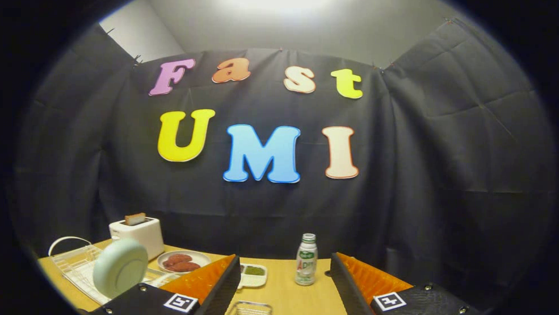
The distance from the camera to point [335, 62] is 1.07 m.
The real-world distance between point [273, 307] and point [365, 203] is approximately 0.70 m.
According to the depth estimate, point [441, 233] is 0.48 m from the camera.
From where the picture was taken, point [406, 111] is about 0.86 m away.
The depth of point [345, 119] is 0.95 m.
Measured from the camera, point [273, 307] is 0.30 m away.
